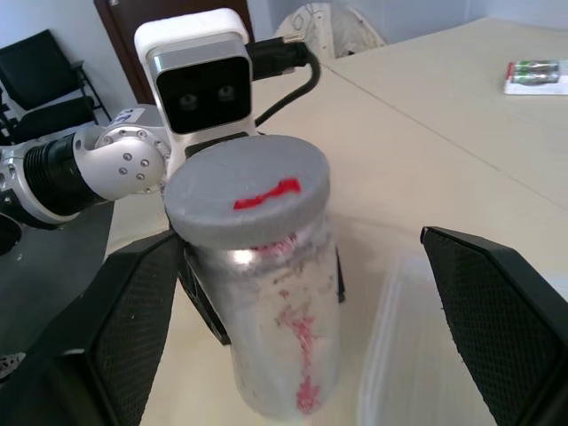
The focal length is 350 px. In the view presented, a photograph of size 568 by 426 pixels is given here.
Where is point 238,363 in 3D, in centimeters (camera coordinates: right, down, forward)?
(-1.5, 5.3, 12.4)

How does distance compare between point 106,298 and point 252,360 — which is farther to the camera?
point 252,360

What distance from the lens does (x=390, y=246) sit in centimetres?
28.1

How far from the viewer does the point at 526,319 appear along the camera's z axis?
0.06 meters

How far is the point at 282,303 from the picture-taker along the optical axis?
100 mm

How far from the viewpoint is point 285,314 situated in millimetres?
102

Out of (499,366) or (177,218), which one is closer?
(499,366)

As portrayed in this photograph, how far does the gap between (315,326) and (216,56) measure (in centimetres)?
10.8

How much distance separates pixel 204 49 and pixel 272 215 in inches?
3.56

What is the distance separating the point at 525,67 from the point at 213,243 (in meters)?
0.54

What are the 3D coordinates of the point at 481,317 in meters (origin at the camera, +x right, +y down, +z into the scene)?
(0.043, 0.022, 0.075)

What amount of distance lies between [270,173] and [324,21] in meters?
1.33

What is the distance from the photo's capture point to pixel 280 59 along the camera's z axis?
17.1 cm

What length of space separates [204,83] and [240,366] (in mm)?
112

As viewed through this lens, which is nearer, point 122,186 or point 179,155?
point 179,155

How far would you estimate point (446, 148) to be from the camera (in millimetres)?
379

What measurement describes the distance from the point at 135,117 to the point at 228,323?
181mm

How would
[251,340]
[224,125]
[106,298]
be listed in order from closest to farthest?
1. [106,298]
2. [251,340]
3. [224,125]

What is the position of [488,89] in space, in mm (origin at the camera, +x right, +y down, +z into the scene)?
(285, -170, 477)

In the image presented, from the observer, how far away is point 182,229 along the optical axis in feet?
0.30

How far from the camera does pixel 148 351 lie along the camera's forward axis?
2.87 inches

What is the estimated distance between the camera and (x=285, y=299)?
9.9 cm

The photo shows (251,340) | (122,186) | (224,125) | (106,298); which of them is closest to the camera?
(106,298)
